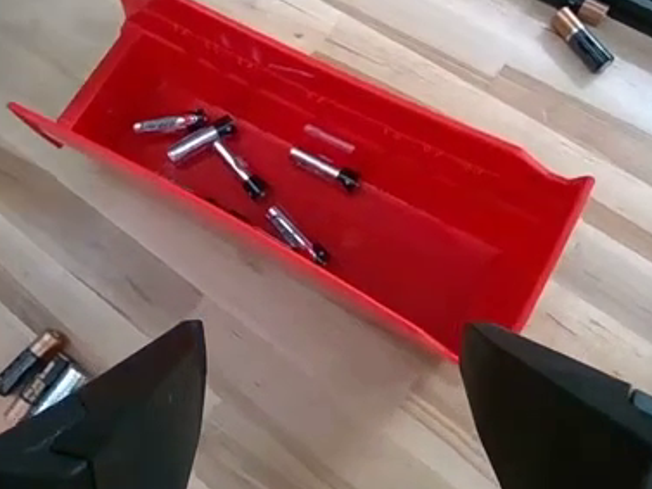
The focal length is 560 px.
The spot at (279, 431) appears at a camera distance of 33 cm.
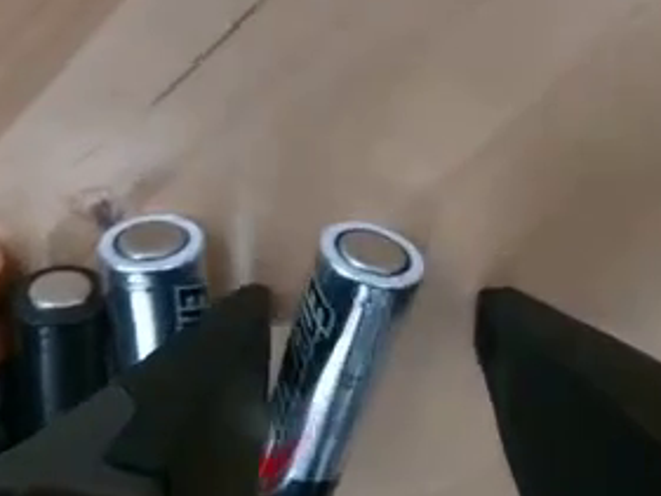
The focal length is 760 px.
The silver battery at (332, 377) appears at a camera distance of 10 cm.
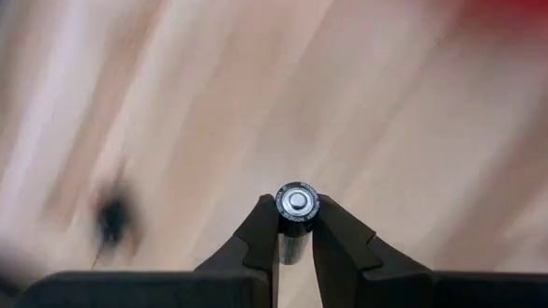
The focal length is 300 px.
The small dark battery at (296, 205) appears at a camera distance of 9 cm.
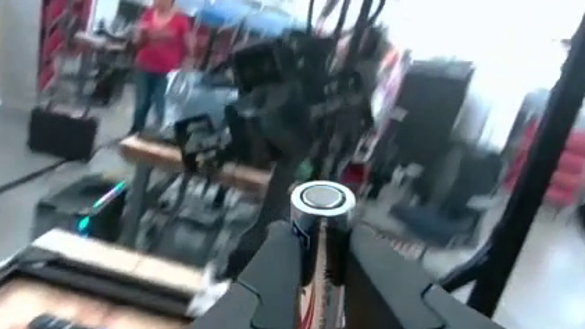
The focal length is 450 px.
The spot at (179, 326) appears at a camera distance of 70 cm.
